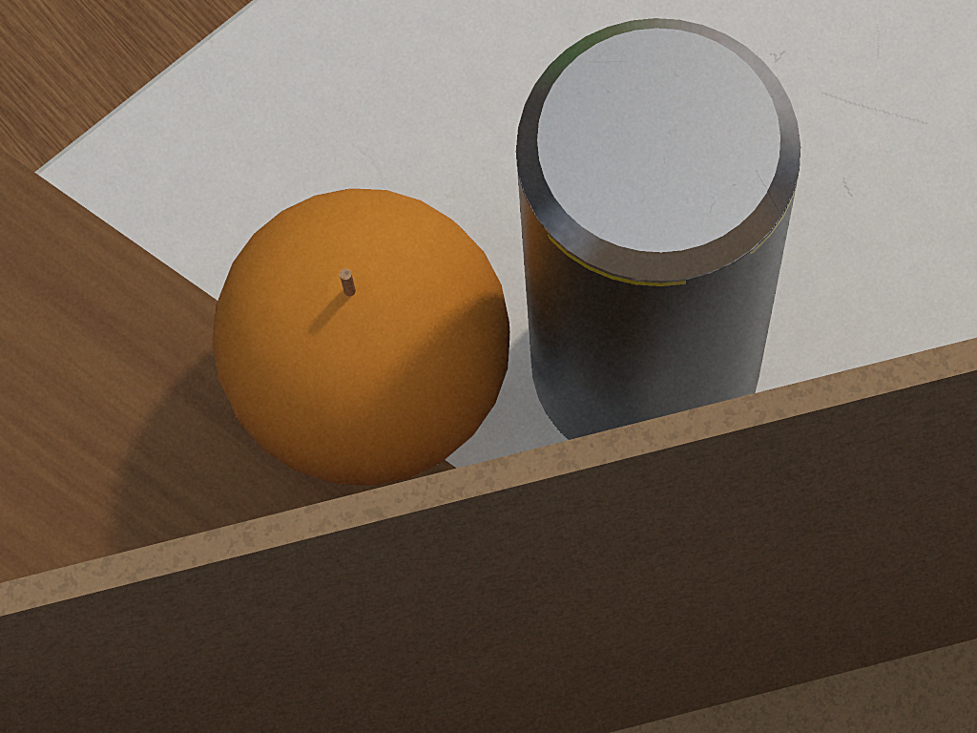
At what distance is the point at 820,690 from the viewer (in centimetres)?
58.1

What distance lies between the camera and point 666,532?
1.380 feet

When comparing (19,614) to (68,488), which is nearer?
(19,614)

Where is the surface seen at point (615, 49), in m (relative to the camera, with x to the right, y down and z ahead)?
(0.024, -0.059, 0.489)

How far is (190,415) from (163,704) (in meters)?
0.170

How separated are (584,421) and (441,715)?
89 mm

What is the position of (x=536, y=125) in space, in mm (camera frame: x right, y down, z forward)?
(9, -45, 485)

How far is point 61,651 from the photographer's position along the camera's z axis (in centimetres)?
39.7

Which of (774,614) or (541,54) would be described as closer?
(774,614)

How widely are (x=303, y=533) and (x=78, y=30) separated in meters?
0.977

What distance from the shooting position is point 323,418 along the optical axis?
55.5 centimetres

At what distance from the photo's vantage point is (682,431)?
375 millimetres

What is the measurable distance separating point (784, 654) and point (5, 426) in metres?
0.193

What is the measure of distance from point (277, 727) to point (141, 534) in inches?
4.90

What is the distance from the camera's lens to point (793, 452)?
394 mm

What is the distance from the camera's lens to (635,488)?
1.282 feet

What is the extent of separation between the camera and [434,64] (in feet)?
2.088

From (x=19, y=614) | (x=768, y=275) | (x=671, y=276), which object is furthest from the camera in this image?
(x=768, y=275)

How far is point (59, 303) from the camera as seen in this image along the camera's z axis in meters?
0.620

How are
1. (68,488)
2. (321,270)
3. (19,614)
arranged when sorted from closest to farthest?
1. (19,614)
2. (321,270)
3. (68,488)

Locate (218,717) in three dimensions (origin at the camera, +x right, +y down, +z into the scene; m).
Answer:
(-0.048, 0.063, 0.467)

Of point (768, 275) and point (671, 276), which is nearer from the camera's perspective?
point (671, 276)

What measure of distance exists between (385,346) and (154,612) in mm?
170
